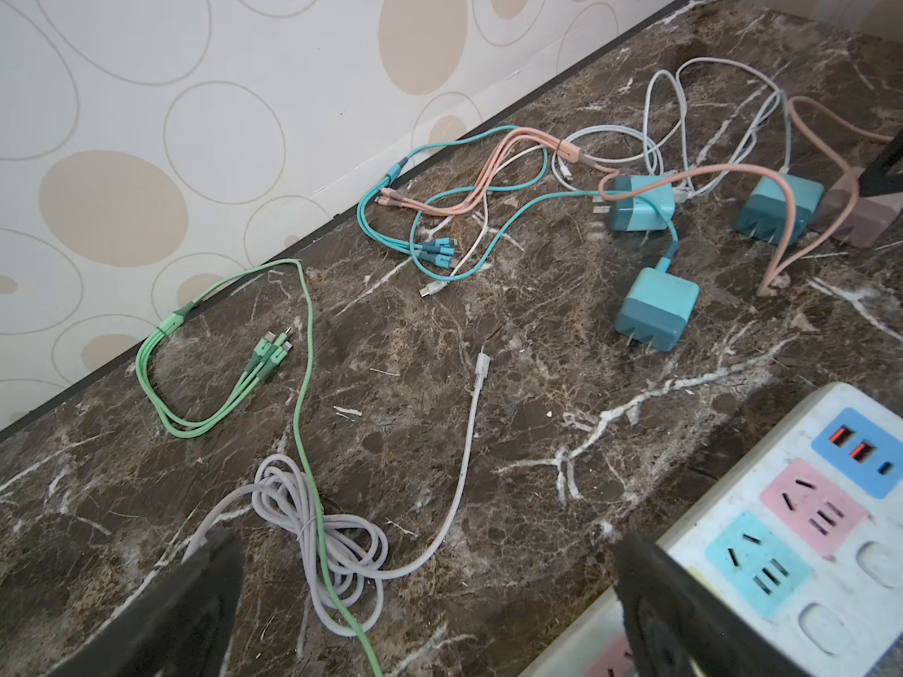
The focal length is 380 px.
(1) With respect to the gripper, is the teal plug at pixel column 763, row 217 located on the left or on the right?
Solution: right
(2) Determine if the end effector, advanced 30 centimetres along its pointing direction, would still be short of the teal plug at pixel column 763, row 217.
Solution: no
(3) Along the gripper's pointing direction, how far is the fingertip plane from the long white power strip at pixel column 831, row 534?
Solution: approximately 64 millimetres
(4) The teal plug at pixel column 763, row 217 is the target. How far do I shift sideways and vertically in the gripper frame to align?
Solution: right: 263 millimetres, up: 35 millimetres
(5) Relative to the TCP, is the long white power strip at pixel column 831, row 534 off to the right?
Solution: yes
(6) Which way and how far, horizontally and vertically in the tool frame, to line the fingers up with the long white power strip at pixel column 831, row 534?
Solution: right: 202 millimetres, down: 78 millimetres
